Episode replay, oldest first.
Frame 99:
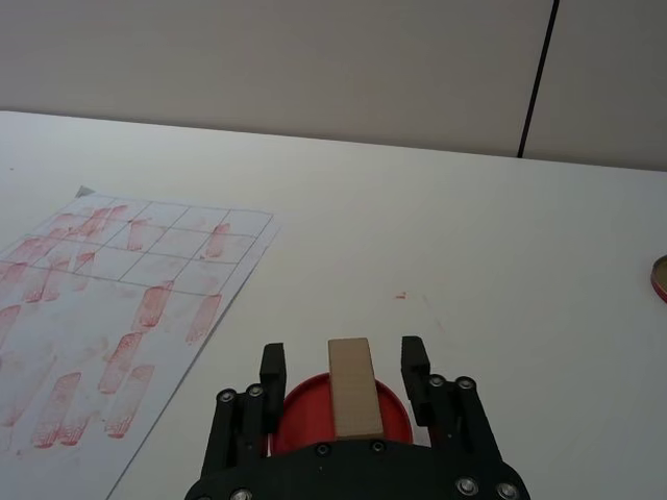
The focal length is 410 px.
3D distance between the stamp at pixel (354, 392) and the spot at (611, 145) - 13.5 in
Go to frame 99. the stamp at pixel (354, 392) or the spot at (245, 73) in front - the stamp at pixel (354, 392)
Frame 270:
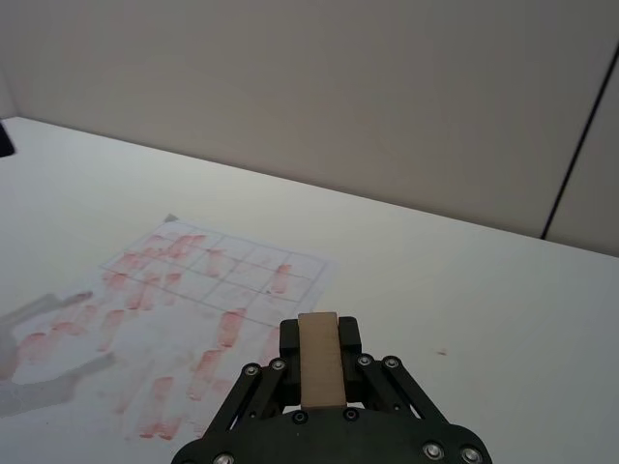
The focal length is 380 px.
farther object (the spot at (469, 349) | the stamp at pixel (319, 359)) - the spot at (469, 349)
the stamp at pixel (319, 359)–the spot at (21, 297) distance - 11.8 in
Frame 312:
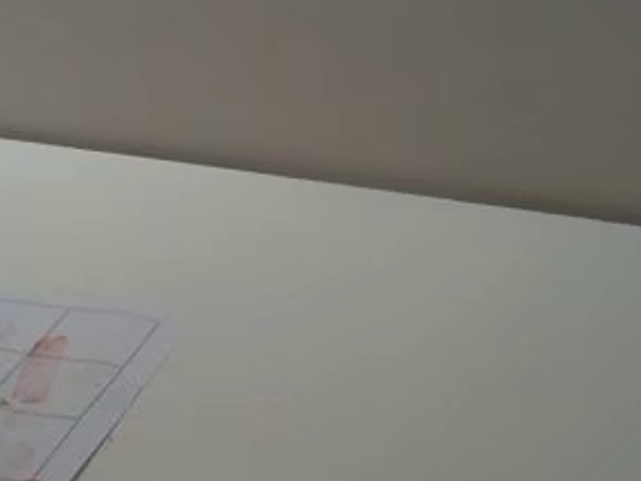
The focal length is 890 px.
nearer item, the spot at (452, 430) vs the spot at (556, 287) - the spot at (452, 430)
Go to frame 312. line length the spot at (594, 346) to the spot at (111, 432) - 6.9 in
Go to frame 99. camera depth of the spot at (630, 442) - 7.3 in
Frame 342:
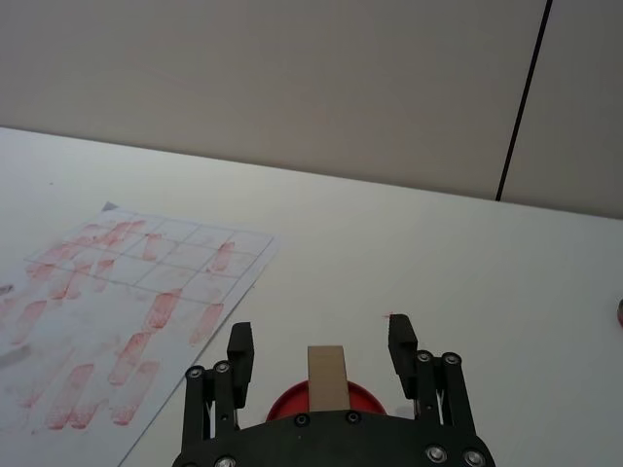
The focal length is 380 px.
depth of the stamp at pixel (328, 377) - 5.6 in
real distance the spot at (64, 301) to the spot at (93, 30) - 15.1 in
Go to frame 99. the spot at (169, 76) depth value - 17.9 in
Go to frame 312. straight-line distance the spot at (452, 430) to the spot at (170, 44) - 10.0 in
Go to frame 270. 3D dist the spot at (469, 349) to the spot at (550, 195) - 8.0 in
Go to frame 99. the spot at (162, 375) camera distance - 8.8 in
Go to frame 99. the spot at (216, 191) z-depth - 14.5 in
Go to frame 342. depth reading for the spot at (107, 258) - 12.9 in
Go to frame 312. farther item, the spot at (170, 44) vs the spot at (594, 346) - the spot at (170, 44)
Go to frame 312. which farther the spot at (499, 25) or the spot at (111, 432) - the spot at (499, 25)
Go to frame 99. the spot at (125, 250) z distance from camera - 12.1 in
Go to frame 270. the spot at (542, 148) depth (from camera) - 14.5 in
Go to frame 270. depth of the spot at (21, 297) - 12.5 in
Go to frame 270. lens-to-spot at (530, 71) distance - 13.5 in
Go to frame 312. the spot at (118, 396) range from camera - 11.8 in
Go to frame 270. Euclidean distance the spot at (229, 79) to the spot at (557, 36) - 14.1 in
